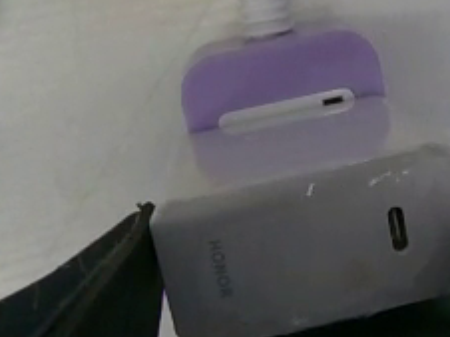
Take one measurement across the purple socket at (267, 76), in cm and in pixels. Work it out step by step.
Actual size ≈ 4.7 cm
Edge pixels: (181, 94), (376, 55)
Apparent size = sqrt((376 - 181)^2 + (94 - 55)^2) = 199 px
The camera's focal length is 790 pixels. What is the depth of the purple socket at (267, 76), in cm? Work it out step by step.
Depth = focal length * actual size / apparent size = 790 * 4.7 / 199 = 18.7 cm
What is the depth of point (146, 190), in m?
0.231
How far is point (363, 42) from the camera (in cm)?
18.4
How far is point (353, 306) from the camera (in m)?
0.135
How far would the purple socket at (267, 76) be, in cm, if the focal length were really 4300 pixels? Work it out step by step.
Depth = focal length * actual size / apparent size = 4300 * 4.7 / 199 = 101.6 cm
